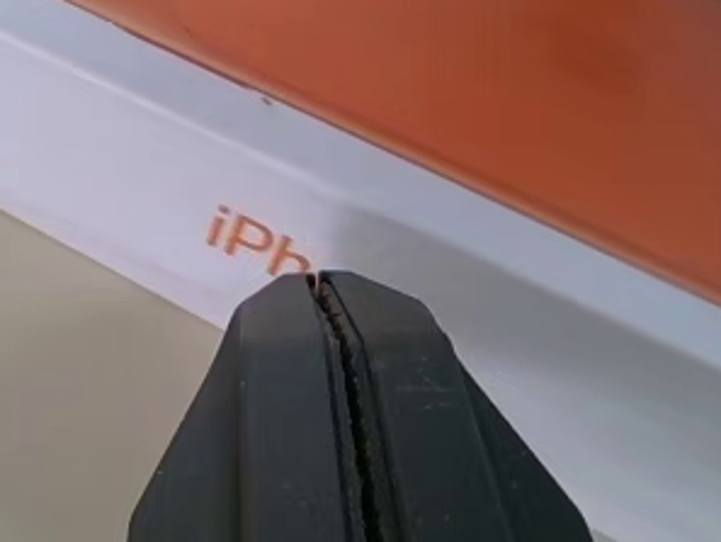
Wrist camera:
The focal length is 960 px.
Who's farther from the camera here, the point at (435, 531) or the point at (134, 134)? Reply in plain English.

That would be the point at (134, 134).

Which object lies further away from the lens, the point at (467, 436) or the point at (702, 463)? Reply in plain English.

The point at (702, 463) is farther.

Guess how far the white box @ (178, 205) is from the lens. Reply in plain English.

The white box @ (178, 205) sits about 4.5 inches away.

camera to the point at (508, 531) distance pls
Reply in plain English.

About 2.5 inches.

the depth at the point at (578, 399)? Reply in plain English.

About 4.5 inches.

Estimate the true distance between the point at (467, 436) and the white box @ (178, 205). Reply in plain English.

About 2.2 inches apart.

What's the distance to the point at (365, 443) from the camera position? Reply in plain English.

That's 2.7 inches.

